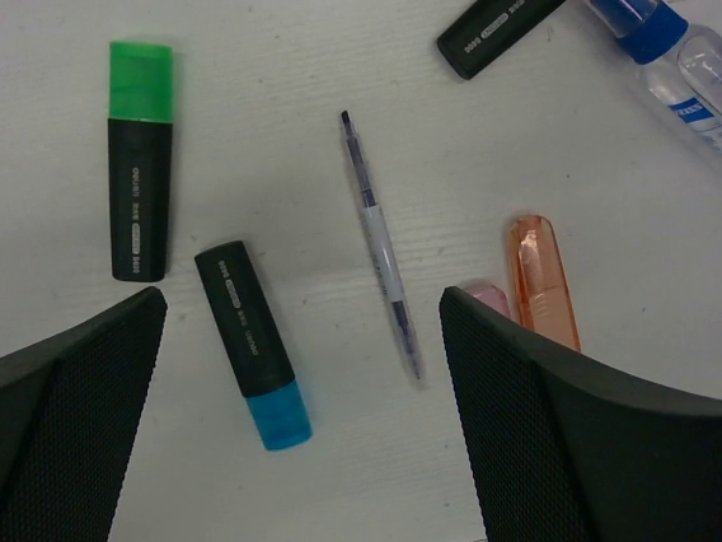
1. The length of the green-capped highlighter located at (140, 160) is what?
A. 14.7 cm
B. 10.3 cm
B
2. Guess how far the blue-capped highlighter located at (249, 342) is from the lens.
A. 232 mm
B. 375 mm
A
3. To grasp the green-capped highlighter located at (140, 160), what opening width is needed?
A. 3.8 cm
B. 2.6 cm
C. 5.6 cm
B
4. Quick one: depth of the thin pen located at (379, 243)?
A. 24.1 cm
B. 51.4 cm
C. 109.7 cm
A
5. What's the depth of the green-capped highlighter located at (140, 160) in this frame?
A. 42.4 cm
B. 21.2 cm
B
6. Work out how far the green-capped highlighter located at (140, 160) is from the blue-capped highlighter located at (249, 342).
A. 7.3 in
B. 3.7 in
B
